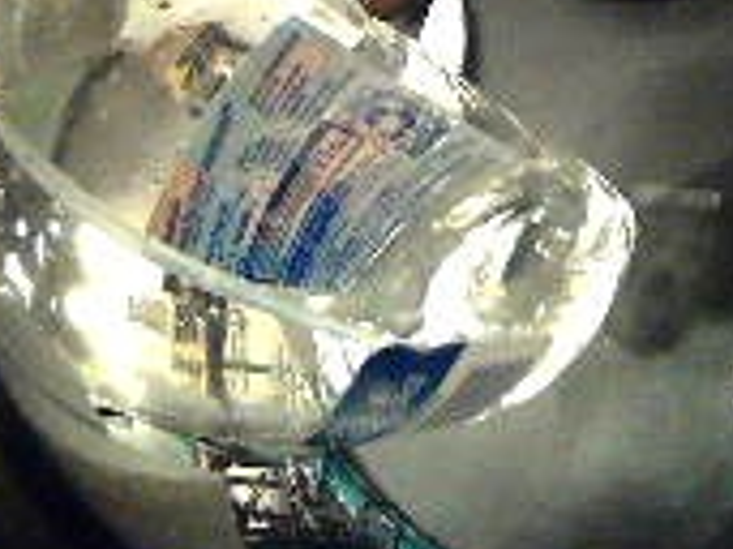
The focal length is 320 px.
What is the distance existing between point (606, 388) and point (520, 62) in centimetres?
27.3

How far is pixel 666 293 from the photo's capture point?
4.99 inches

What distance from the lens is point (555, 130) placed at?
0.190 meters

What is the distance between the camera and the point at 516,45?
0.231 m

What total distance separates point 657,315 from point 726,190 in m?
0.077

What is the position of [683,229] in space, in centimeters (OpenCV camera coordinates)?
(15.7, -0.6, 11.6)

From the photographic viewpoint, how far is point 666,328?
127mm

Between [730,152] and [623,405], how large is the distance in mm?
155

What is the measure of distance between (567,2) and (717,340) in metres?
0.303

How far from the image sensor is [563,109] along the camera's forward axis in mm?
183

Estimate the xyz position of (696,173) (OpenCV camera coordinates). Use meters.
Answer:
(0.168, -0.035, 0.105)

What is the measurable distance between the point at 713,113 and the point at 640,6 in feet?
0.390

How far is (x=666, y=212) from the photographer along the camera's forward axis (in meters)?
0.123

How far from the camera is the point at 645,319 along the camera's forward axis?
0.138m

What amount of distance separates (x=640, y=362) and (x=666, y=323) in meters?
0.026

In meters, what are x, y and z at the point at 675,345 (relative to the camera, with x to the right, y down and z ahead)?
(0.142, 0.055, 0.124)

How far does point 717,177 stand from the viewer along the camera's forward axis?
95mm

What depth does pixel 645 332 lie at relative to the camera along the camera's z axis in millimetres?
138
